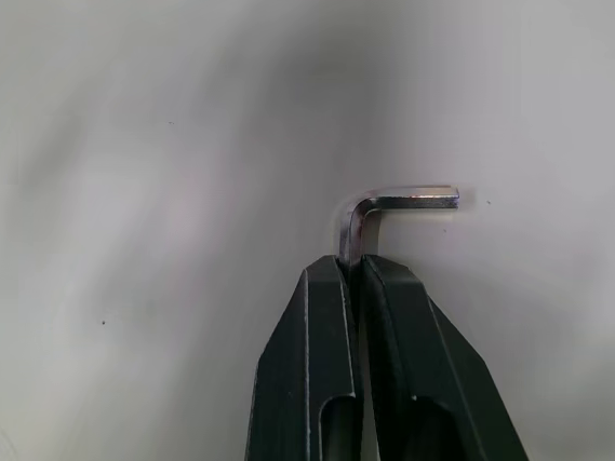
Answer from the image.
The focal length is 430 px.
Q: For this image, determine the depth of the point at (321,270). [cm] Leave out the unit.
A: 8.6
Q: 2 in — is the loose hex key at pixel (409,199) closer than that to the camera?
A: Nope.
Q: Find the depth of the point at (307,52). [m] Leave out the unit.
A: 0.111
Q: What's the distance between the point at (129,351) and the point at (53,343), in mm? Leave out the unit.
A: 20
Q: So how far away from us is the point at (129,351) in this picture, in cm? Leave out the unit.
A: 10.0
